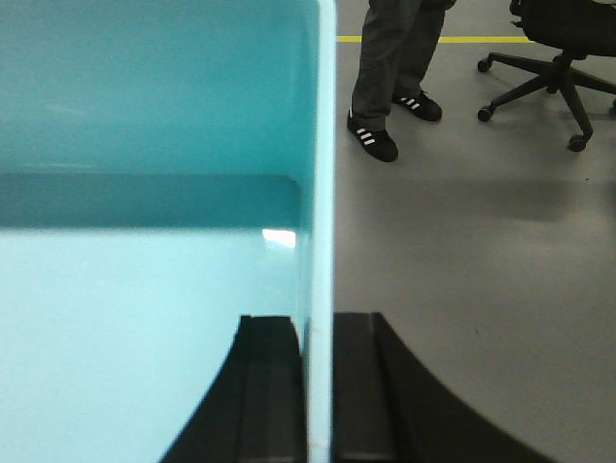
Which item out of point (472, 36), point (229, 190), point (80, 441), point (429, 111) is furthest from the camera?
point (472, 36)

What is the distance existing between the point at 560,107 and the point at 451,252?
877 mm

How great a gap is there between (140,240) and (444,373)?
116.8 cm

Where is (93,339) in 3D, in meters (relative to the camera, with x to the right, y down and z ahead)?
(-0.096, 0.048, 0.218)

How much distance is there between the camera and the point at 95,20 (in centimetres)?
18.0

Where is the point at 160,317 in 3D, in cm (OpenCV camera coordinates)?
(-6.8, 3.9, 22.3)

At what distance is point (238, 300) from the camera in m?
0.226

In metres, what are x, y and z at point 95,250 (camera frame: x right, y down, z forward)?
(-0.103, 0.009, 0.235)

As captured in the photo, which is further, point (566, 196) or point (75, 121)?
point (566, 196)

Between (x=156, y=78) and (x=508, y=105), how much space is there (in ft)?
6.420

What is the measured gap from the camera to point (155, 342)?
8.57 inches

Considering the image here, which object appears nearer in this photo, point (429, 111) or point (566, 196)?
point (566, 196)

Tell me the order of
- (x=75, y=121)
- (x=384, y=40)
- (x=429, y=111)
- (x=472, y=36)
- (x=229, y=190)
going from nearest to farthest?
1. (x=75, y=121)
2. (x=229, y=190)
3. (x=384, y=40)
4. (x=429, y=111)
5. (x=472, y=36)

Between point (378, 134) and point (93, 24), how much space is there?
1610 millimetres

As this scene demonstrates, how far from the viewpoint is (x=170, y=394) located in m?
0.207

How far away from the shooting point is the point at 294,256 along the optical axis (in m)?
0.235

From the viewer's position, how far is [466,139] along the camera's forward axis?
1.785m

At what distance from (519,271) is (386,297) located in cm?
41.1

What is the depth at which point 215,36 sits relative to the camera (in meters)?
0.185

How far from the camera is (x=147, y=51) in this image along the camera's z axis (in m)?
0.191

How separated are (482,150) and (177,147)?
5.517 ft

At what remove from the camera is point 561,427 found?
118.3cm

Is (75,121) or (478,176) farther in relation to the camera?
(478,176)
